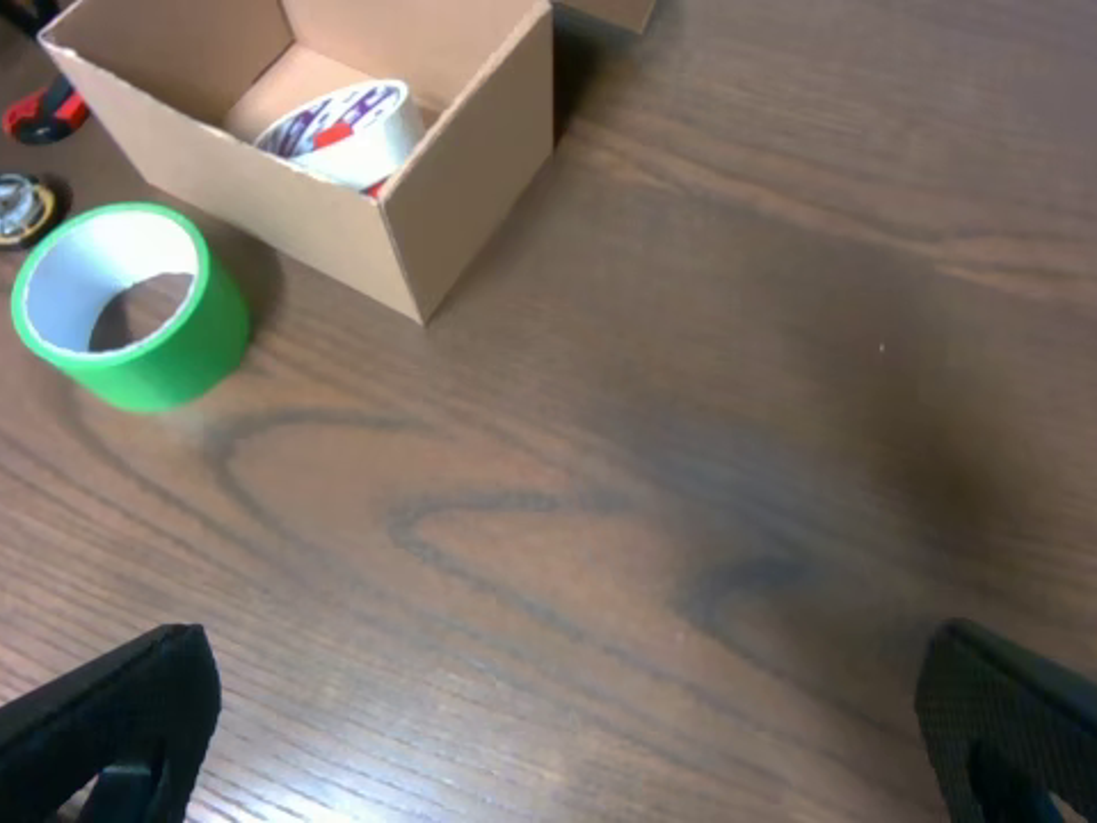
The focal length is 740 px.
Query: The green tape roll at [124, 243] — how wide is it in reality, in mm?
Result: 79 mm
Query: The green tape roll at [124, 243] — depth, in mm?
Result: 366 mm
